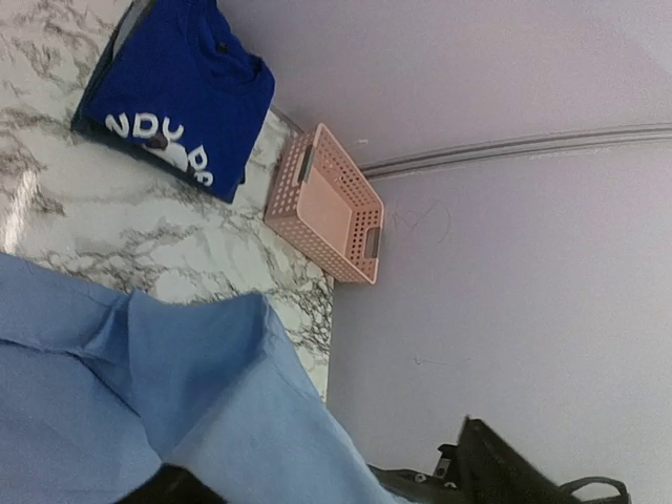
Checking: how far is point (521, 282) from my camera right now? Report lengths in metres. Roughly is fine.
I'd estimate 0.63 metres.
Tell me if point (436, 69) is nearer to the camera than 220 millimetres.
No
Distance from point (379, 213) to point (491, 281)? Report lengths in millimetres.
My estimate is 308 millimetres.
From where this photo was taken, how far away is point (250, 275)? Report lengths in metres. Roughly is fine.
About 0.55 metres.
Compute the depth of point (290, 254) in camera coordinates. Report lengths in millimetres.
Looks like 648 millimetres.
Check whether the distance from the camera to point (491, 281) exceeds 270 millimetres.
Yes
